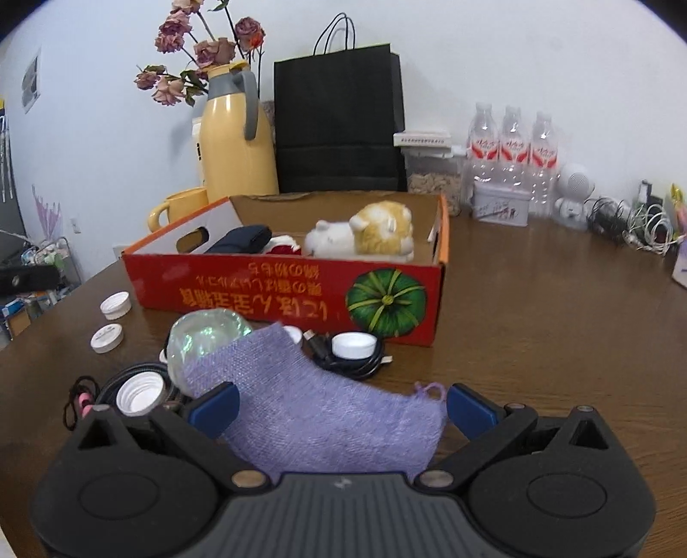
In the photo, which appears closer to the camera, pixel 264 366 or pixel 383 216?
pixel 264 366

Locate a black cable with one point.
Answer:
(357, 365)

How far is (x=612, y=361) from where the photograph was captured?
0.204 meters

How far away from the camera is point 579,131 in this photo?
1.480 ft

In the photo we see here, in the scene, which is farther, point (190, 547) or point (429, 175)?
point (429, 175)

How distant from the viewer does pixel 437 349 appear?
241 mm

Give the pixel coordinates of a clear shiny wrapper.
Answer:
[202, 339]

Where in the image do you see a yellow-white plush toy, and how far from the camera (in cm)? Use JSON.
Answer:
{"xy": [369, 233], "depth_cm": 27.5}

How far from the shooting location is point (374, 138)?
1.717ft

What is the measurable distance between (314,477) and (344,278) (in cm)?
17.9

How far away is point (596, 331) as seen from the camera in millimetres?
239

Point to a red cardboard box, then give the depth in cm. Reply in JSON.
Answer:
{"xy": [279, 295], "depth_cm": 25.2}

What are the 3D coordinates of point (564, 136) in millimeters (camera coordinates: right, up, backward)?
(459, 362, -472)

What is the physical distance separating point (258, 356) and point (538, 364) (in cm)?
20.5

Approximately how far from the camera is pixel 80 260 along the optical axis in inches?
51.40

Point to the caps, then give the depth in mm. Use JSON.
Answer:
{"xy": [107, 338], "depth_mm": 261}

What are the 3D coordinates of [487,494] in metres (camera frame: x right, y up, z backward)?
(0.027, -0.034, -0.048)

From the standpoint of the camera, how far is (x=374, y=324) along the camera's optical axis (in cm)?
24.2

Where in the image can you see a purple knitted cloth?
(309, 412)

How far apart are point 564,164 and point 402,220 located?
495 mm

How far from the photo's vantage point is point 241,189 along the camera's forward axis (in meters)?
0.515

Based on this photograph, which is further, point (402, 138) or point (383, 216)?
point (402, 138)

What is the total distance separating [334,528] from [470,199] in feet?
2.083
